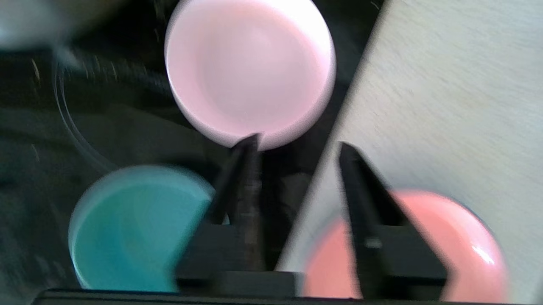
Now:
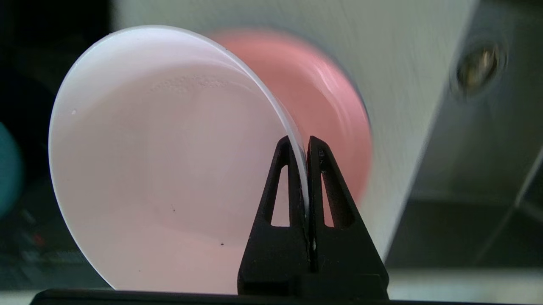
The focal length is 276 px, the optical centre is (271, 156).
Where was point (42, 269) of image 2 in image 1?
out of view
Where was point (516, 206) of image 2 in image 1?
out of view
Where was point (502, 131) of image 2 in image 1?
out of view
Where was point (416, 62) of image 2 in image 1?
out of view
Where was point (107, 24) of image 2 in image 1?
[320, 148]
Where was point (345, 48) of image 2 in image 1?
[485, 199]
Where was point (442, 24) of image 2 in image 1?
out of view
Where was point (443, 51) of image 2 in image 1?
out of view
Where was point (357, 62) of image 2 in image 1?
[493, 212]
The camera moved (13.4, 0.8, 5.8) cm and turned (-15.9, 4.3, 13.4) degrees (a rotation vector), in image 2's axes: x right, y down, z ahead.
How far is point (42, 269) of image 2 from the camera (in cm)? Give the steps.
In image 1: out of view, so can't triangulate
Estimated depth ≈ 24.1 cm
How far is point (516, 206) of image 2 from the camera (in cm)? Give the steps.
In image 1: out of view, so can't triangulate
Estimated depth ≈ 63.0 cm
